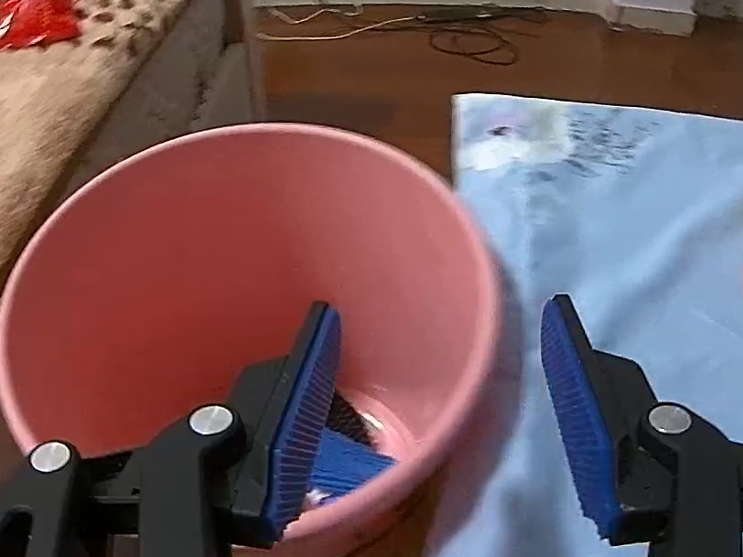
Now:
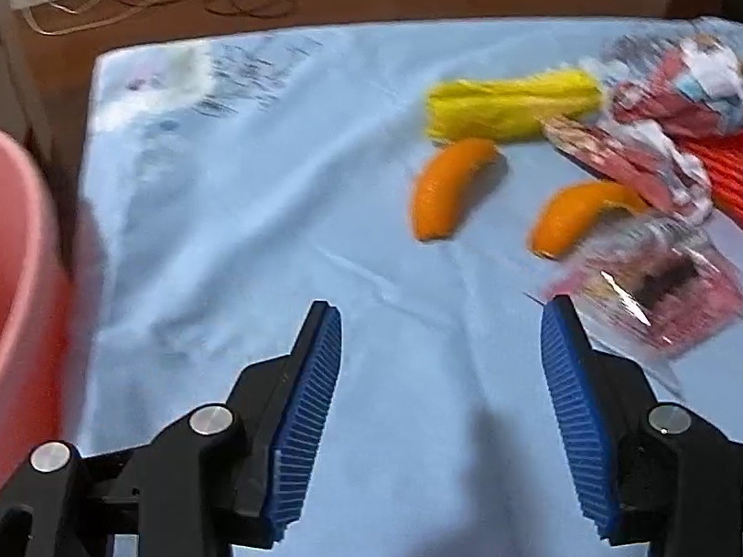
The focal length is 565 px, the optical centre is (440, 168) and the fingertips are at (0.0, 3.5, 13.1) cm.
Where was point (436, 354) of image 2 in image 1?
out of view
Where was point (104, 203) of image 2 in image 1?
[500, 237]
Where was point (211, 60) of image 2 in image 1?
[568, 122]
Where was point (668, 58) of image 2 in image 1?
out of view
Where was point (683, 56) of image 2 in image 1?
out of view
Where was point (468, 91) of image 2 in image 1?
out of view
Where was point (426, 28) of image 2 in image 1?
[737, 126]
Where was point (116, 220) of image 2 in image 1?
[521, 256]
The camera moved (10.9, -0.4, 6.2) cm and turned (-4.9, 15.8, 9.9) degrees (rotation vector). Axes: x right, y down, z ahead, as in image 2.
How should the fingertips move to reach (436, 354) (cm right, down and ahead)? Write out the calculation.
In image 1: out of view, so can't triangulate
Depth ≈ 20.5 cm
Right of the camera ≈ -0.1 cm
Down from the camera ≈ 7.0 cm
Offset = (right, down, depth) - fingertips = (-0.1, 7.0, 20.5) - (0.0, 3.5, 13.1) = (-0.1, 3.5, 7.4) cm
Between the fingers? no
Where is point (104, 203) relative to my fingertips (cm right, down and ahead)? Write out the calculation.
In image 1: (500, 237)
Lens distortion: too large to triangulate
Depth ≈ 22.5 cm
Right of the camera ≈ -15.4 cm
Down from the camera ≈ 1.6 cm
Offset = (right, down, depth) - fingertips = (-15.4, 1.6, 22.5) - (0.0, 3.5, 13.1) = (-15.4, -1.9, 9.4) cm
Between the fingers? no
